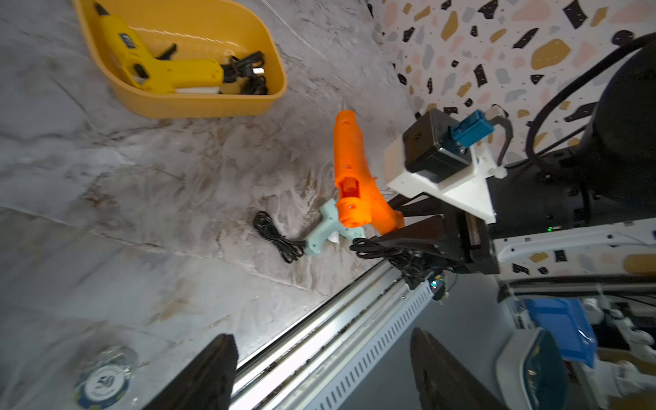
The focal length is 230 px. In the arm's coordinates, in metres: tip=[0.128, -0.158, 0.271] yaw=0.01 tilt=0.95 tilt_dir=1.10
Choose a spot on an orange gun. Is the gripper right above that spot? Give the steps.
Orange gun: at (363, 207)
Where the gripper would land: (215, 314)
Gap right in the image ≈ 0.062 m
Gap up in the image ≈ 0.081 m
Image right, in the arm's axes = (cos(yaw), sin(yaw)) = (cos(0.01), sin(0.01)) = (1.000, 0.010)
Image up, in the arm's axes = (-sin(yaw), cos(yaw)) = (-0.010, 1.000)
Move = gap right · image right + gap up · image up = 0.062 · (1.000, 0.010) + 0.081 · (-0.010, 1.000) = (0.061, 0.082) m
Target = tip + move = (0.128, -0.158) + (0.061, 0.082) = (0.189, -0.076) m
Length of the move = √(0.061² + 0.082²) = 0.102 m
Lined up (within 0.02 m)? 0.102 ≥ 0.02, so no
